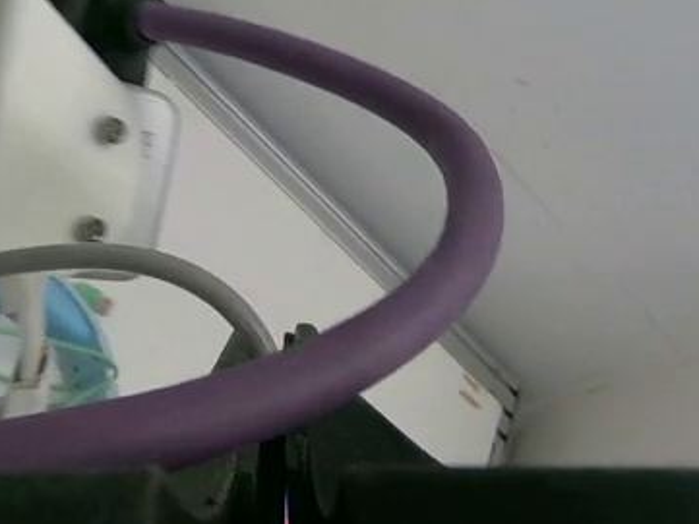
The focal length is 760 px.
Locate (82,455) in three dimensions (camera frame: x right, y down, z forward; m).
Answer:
(-0.027, 0.019, 0.075)

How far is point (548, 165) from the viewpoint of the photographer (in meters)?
0.693

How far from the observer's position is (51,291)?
0.487 m

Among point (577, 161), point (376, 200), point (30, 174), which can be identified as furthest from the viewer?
point (376, 200)

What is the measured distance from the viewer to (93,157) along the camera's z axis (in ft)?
0.484

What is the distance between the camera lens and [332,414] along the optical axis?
0.093 meters

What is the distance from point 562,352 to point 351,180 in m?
0.296

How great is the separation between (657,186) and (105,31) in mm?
610

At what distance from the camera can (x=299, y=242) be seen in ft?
2.324

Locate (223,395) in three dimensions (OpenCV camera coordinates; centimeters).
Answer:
(-1.4, 1.4, 8.2)

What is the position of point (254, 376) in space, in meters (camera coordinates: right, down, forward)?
(-0.011, 0.013, 0.085)

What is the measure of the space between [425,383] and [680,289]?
254 millimetres

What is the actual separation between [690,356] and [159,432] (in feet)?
2.589

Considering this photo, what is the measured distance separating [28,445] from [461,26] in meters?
0.607

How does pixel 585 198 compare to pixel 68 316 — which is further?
pixel 585 198

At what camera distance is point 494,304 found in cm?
83.0

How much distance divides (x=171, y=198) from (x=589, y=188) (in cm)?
36.9

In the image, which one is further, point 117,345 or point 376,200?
point 376,200

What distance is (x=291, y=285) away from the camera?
68.3cm

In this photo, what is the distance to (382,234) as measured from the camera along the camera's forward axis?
0.811 metres

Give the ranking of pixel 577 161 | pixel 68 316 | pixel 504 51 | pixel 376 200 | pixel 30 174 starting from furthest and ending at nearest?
pixel 376 200, pixel 577 161, pixel 504 51, pixel 68 316, pixel 30 174

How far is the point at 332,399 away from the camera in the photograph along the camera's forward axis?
87 mm

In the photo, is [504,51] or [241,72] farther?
[241,72]
